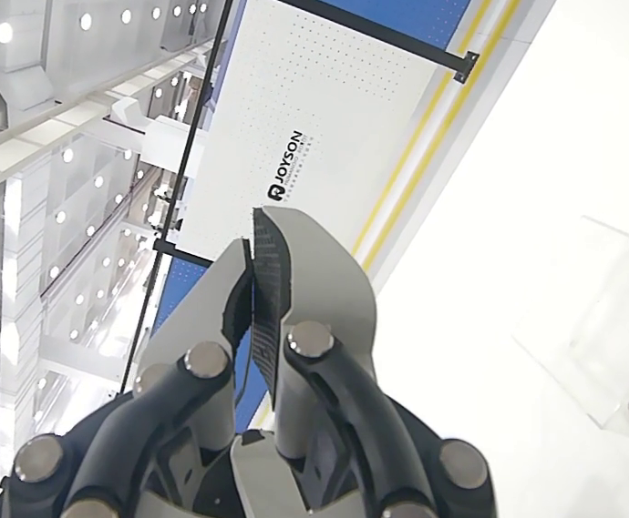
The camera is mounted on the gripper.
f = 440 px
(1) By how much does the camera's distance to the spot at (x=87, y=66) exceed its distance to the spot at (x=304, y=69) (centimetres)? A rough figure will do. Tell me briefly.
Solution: 368 centimeters.
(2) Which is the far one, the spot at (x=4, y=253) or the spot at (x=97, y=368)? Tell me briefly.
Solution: Probably the spot at (x=97, y=368).
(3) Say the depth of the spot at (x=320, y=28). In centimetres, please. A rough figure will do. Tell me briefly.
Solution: Somewhere near 175 centimeters.
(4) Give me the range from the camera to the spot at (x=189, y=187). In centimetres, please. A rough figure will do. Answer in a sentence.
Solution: The spot at (x=189, y=187) sits about 209 centimeters away.
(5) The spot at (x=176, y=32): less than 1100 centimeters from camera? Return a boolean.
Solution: true
